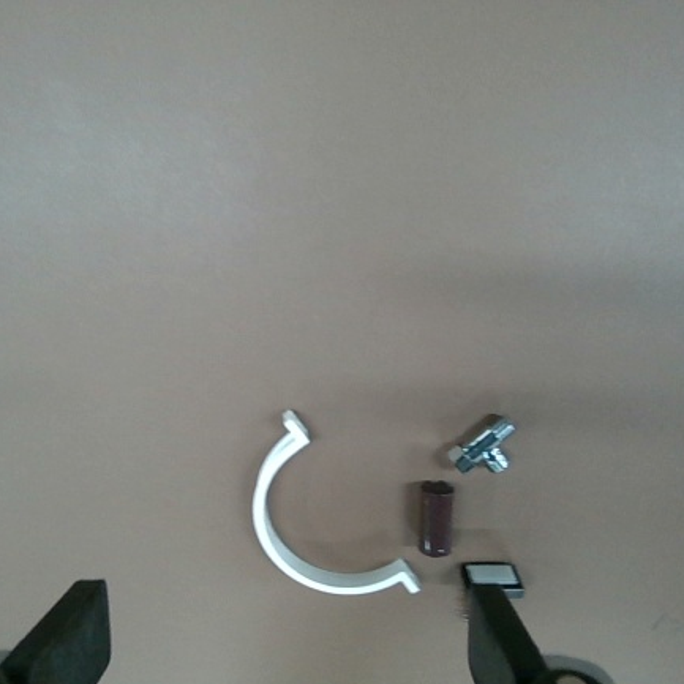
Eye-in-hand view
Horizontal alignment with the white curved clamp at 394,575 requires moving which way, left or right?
Right
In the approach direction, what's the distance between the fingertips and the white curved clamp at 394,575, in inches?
14.7 inches
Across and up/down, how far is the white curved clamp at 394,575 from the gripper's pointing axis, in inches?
Right: 2.7 inches / down: 5.6 inches
